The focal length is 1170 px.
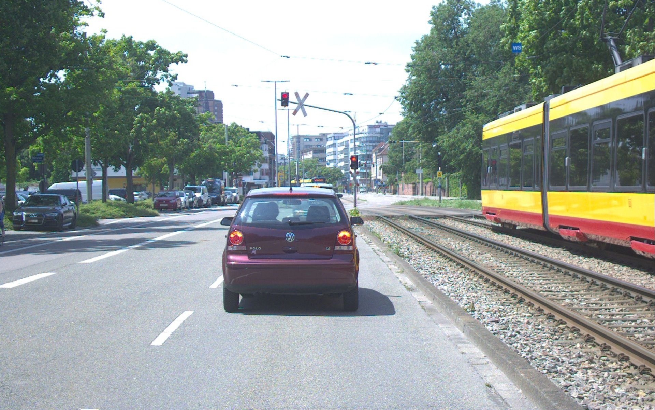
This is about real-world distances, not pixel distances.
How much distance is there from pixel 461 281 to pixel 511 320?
528cm

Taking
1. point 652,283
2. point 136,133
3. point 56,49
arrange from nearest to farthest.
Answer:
point 652,283
point 56,49
point 136,133

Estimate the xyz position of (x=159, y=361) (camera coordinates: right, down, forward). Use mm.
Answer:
(-1432, 1377, 10081)

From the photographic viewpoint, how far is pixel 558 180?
2690 cm

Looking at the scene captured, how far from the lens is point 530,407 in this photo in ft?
26.4

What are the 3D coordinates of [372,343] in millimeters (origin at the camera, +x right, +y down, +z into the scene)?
(445, 1355, 11188)

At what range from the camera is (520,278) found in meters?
19.3

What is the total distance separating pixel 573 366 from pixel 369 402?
2246 mm

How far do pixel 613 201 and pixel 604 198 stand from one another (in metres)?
0.73

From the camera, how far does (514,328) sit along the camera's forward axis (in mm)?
11946

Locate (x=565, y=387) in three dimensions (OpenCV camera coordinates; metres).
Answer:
(1.73, 1.33, 8.41)

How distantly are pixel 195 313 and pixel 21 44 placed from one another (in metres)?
30.0

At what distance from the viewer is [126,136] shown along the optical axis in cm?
7039

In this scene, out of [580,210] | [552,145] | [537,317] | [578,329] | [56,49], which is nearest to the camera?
[578,329]

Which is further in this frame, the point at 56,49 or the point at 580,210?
the point at 56,49

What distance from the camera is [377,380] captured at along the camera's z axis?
357 inches

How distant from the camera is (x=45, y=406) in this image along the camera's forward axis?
807cm

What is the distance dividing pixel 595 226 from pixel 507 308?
9345 mm

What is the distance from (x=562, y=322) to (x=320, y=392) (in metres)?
5.09

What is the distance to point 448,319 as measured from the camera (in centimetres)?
1324

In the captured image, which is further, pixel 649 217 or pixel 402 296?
pixel 649 217

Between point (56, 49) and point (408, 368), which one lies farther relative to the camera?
point (56, 49)

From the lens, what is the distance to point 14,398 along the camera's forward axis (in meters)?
8.28
